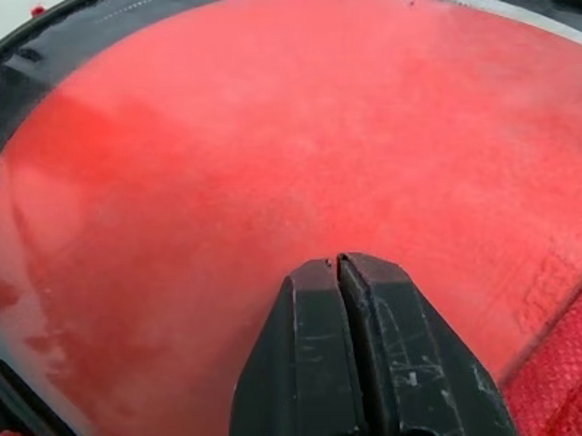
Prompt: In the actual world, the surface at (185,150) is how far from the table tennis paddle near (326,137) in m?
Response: 0.033m

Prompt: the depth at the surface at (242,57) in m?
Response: 0.157m

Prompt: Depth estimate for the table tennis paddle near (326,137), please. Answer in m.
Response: 0.137m

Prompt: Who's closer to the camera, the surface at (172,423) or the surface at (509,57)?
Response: the surface at (172,423)

